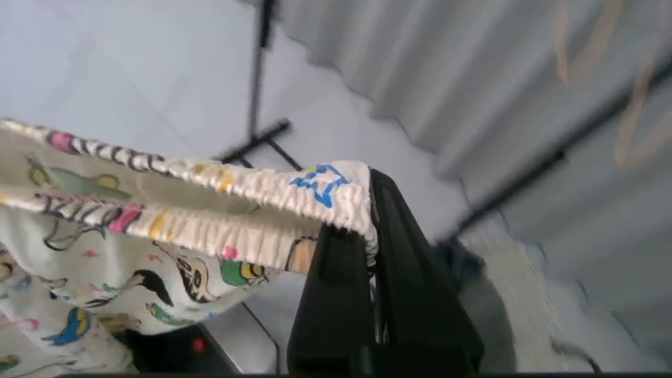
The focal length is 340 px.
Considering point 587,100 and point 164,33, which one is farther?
point 164,33

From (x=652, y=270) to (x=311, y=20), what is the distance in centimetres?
163.6

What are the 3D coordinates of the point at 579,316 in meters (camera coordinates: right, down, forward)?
(0.943, 0.486, 1.285)

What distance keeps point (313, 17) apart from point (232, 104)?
1.905ft

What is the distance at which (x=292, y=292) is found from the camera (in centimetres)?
105.7

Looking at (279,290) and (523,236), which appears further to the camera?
(523,236)

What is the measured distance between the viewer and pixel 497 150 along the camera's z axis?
126.8 cm

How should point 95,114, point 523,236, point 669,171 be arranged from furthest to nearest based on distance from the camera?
1. point 523,236
2. point 95,114
3. point 669,171

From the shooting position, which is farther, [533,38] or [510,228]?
[510,228]

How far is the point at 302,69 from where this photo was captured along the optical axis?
159.3cm

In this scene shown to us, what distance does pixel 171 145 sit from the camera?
3.929ft

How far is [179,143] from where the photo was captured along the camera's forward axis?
1.211 metres

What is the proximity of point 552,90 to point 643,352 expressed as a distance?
1.081 metres

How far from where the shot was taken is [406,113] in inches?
59.06

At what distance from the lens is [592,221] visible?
3.832ft

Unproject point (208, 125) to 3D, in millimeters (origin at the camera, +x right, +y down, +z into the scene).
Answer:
(-476, -246, 1288)

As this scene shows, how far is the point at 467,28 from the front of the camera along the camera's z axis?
114.0cm

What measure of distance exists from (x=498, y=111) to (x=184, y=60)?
4.128 ft

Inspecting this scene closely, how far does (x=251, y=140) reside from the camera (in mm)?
1247

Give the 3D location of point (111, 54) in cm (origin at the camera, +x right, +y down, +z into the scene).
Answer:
(-88.1, -54.1, 133.1)

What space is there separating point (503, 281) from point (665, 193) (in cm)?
57.7

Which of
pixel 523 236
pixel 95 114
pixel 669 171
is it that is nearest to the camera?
pixel 669 171

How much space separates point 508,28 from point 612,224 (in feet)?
2.393
